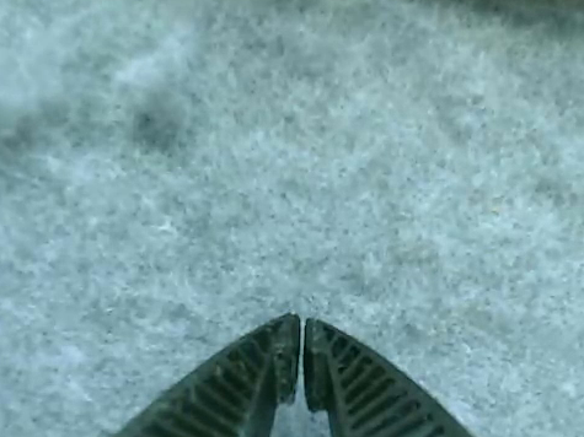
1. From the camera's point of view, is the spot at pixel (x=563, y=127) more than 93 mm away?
yes
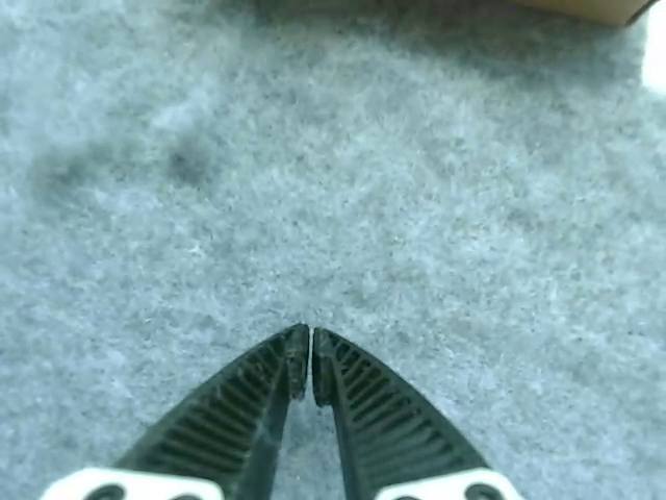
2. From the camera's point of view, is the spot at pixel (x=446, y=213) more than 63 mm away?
yes
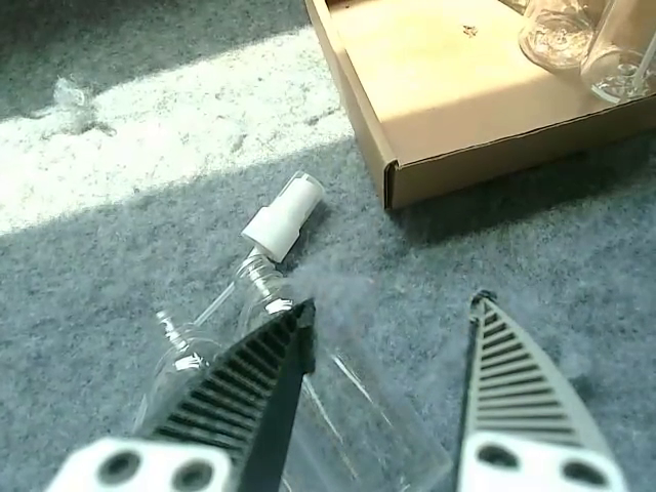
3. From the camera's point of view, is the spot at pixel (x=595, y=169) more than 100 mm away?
yes
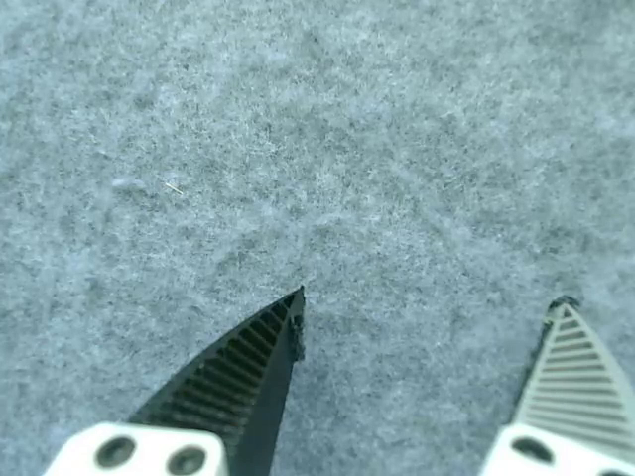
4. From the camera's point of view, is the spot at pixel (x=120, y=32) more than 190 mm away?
no
